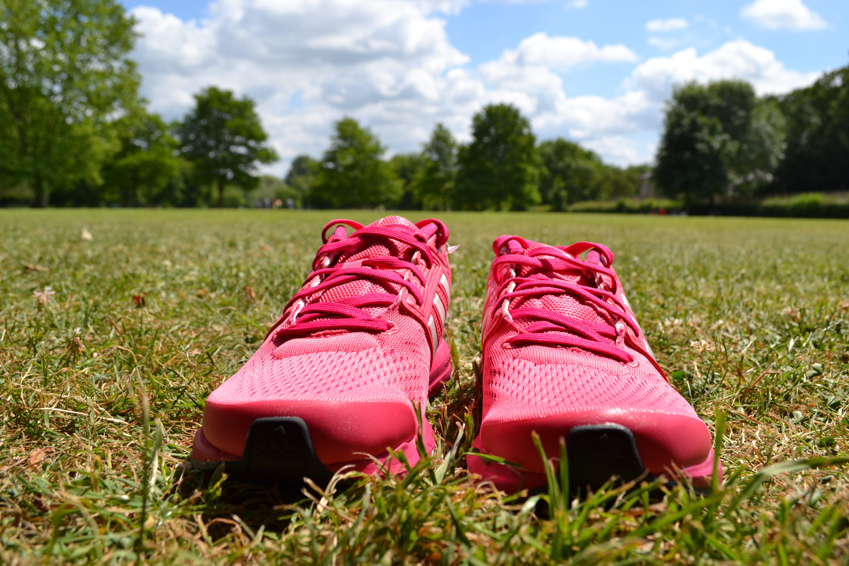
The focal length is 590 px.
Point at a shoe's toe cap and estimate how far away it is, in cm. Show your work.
Position in the image: (642, 423)
Edge pixels: (480, 435), (710, 437)
Apparent span = √((710 − 480)² + (437 − 435)²) = 230 px
True span ≈ 8.5 cm
Depth = focal length × true span / apparent span = 590 × 8.5 / 230 = 21.8 cm
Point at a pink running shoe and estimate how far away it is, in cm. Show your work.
Position in the image: (340, 361)
Edge pixels: (248, 476), (447, 229)
Apparent span = √((447 − 248)² + (476 − 229)²) = 317 px
True span ≈ 14.6 cm
Depth = focal length × true span / apparent span = 590 × 14.6 / 317 = 27.2 cm
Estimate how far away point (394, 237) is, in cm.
35.9
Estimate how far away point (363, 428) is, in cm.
22.7
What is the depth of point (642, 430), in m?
0.214
